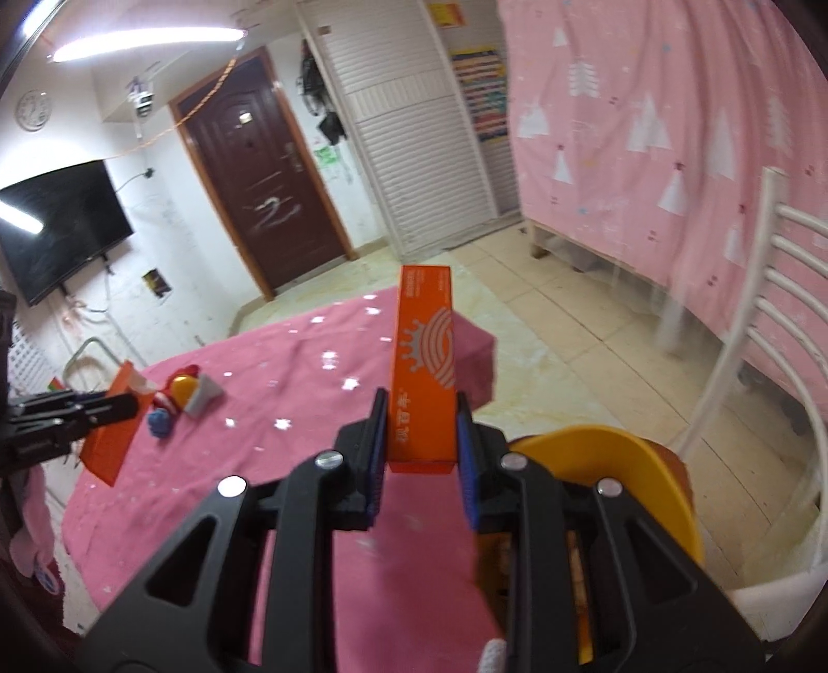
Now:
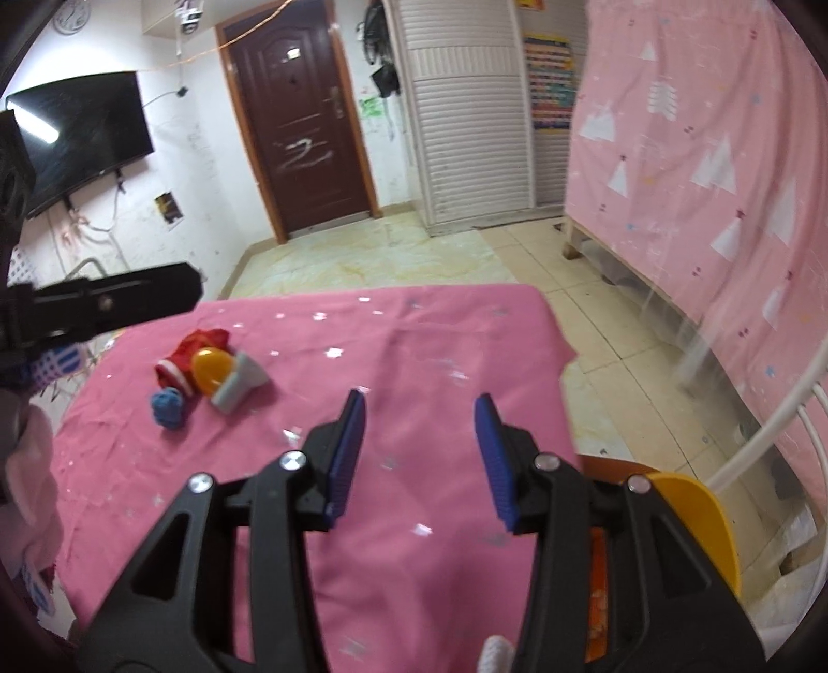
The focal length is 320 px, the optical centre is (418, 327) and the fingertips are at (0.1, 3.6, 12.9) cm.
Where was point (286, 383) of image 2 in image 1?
[235, 392]
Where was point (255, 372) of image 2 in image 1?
[212, 387]
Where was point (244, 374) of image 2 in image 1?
[204, 389]
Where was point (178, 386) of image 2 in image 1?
[165, 407]
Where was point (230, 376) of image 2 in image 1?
[195, 392]
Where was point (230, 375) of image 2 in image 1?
[195, 391]
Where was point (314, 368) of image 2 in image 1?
[250, 378]
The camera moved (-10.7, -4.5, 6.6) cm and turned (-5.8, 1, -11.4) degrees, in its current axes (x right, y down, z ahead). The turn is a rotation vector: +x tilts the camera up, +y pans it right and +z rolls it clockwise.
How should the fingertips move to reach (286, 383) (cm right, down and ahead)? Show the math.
Same point in image 1: (235, 392)
Lens distortion: too large to triangulate
Depth ≈ 22.6 cm
Right of the camera ≈ -10.0 cm
Down from the camera ≈ 4.3 cm
Offset = (right, down, depth) − fingertips = (-10.0, 4.3, 22.6) − (0.1, 3.6, 12.9) = (-10.1, 0.7, 9.7) cm
Would closing now pinch that exact spot? no
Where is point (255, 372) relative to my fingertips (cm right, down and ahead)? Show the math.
Same point in image 1: (212, 387)
Lens distortion: noticeable, but triangulation still works here
Corrected for the turn = (212, 387) rotated by (5.8, -1, 11.4) degrees = (201, 312)
Disparity in y = 312 − 372 = -60 px
Pixels from centre = 312 − 327 = -15 px
Depth = (focal length × move down − pixels from centre × move ahead) ÷ disparity = (320 × (-4.5) − (-15) × 6.6) ÷ (-60) = (-1440 − (-99)) ÷ (-60) = -1341 ÷ (-60) = 22.4 cm
Right of the camera ≈ -12.8 cm
Down from the camera ≈ 3.6 cm
Offset = (right, down, depth) − fingertips = (-12.8, 3.6, 22.4) − (0.1, 3.6, 12.9) = (-12.9, 0.0, 9.5) cm
Would closing now pinch that exact spot? no
